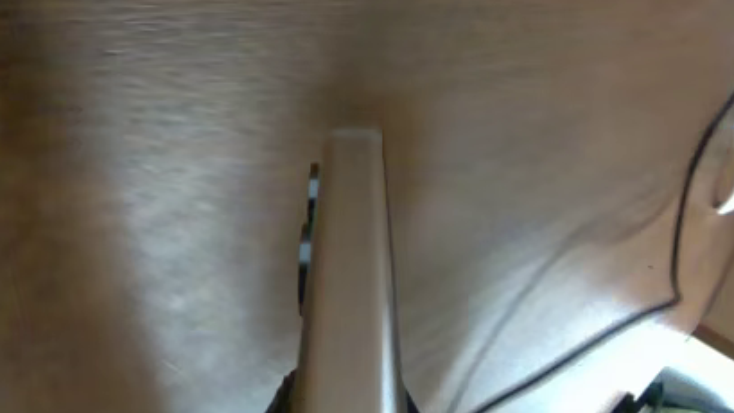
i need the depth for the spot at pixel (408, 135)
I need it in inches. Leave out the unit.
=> 6.5
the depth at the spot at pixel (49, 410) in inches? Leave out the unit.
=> 4.6
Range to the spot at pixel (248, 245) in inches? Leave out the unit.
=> 5.4
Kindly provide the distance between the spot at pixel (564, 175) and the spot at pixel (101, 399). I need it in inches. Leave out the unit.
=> 7.9
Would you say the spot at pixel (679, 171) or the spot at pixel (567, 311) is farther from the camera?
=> spot at pixel (679, 171)
